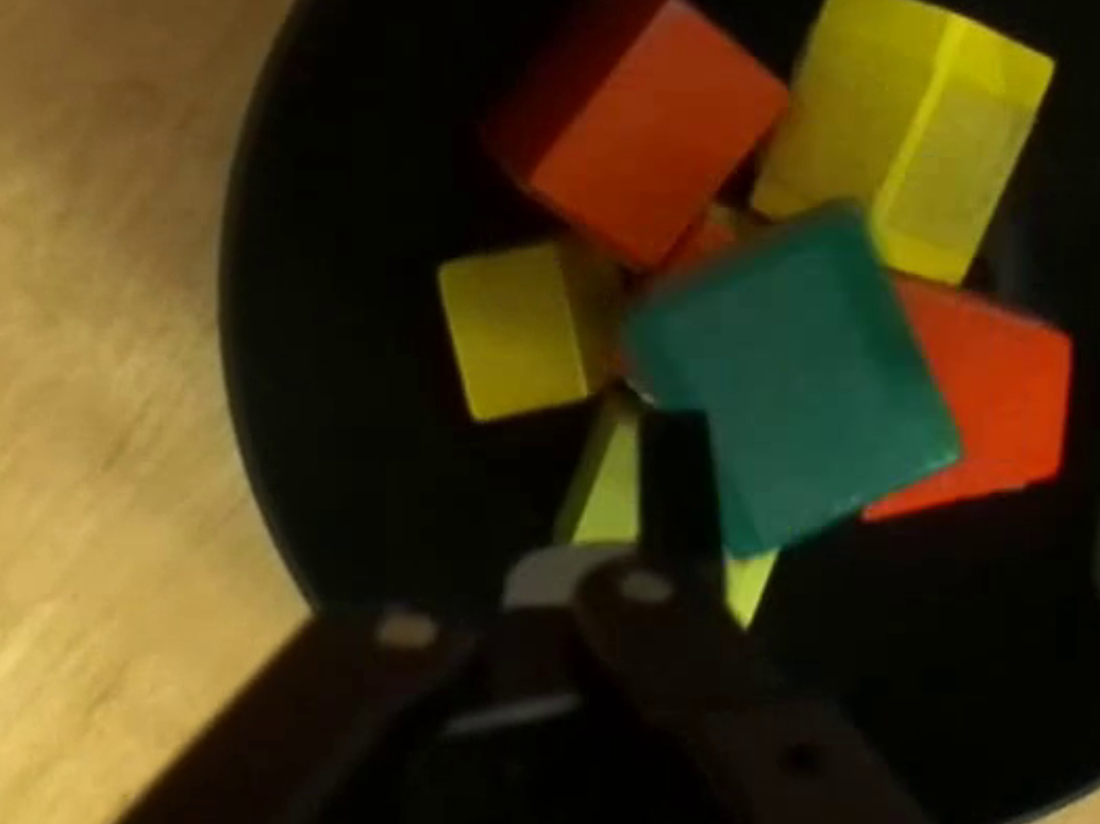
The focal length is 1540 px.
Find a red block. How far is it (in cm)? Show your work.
Location: (1006, 395)
Edge pixels: (961, 501), (987, 300)
Span in the image = sqrt((987 - 961)**2 + (501 - 300)**2) = 203 px
Real span ~ 3.4 cm
Depth = focal length * real span / span in the image = 1540 * 3.4 / 203 = 25.8 cm
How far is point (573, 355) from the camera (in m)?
0.262
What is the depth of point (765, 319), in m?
0.222
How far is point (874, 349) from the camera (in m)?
0.224
